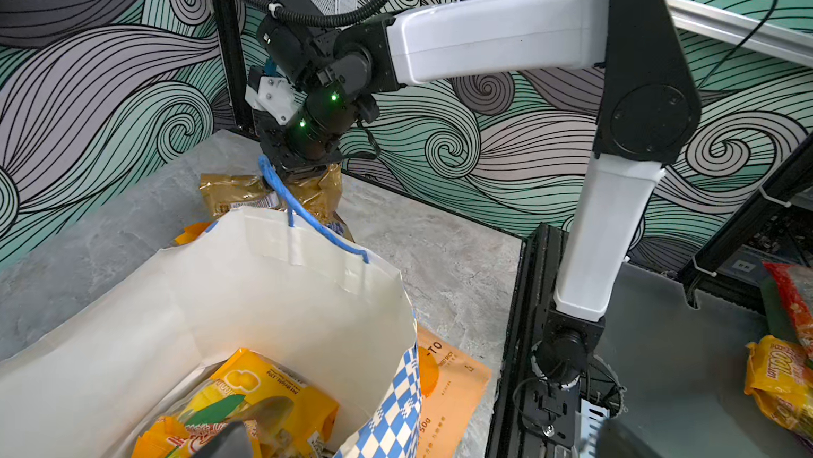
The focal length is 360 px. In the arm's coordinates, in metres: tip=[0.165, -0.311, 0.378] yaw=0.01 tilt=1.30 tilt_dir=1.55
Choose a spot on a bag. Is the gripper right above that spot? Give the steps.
Bag: pixel (28, 436)
Going straight down, the gripper lands: below the picture
Offset right in the picture ≈ -0.233 m
Offset up in the picture ≈ 0.054 m
Picture right, in the arm's axes = (cos(yaw), sin(yaw)) = (cos(0.01), sin(0.01)) = (1.000, 0.010)
Picture up, in the arm's axes = (-sin(yaw), cos(yaw)) = (-0.010, 1.000)
Move = offset right × picture right + offset up × picture up = -0.233 × (1.000, 0.010) + 0.054 × (-0.010, 1.000) = (-0.234, 0.052) m
Goal = tip + move = (0.165, -0.311) + (-0.234, 0.052) = (-0.069, -0.259) m
Length of the move = √((-0.234)² + 0.052²) = 0.240 m
Lined up (within 0.02 m)? 0.240 ≥ 0.02, so no
